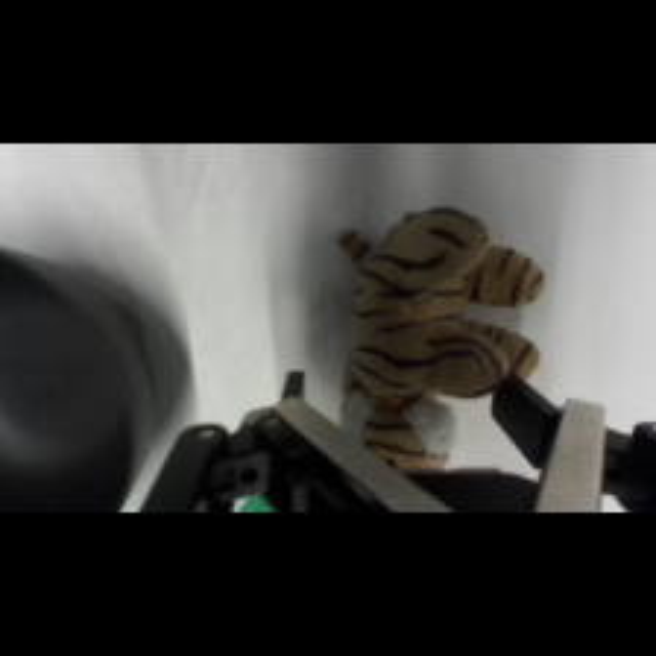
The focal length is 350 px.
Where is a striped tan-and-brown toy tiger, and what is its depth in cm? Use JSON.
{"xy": [414, 344], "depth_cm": 14.3}
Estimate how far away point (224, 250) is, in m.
0.20
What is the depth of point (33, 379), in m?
0.22
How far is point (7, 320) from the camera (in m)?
0.21
